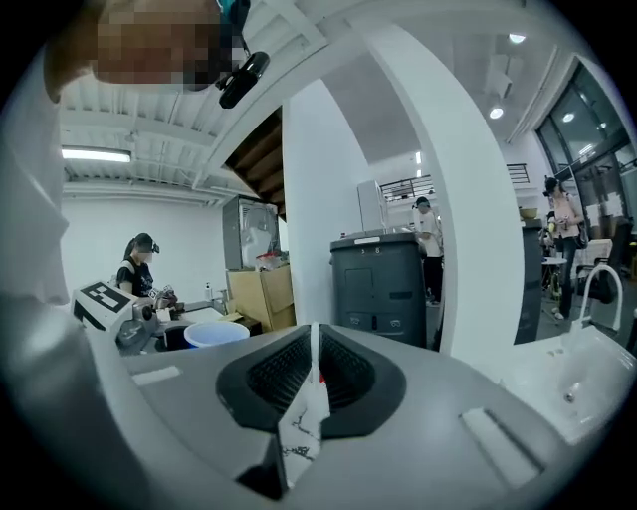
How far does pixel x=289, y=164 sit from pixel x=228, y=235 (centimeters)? Approximately 115.8 cm.
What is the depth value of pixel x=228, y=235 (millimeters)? That's 1610 mm.
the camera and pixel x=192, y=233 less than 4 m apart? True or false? True
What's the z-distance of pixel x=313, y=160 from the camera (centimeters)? 110.6 cm from the camera.
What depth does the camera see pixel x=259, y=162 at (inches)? It's about 72.2 in away.
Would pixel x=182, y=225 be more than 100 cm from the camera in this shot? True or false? True
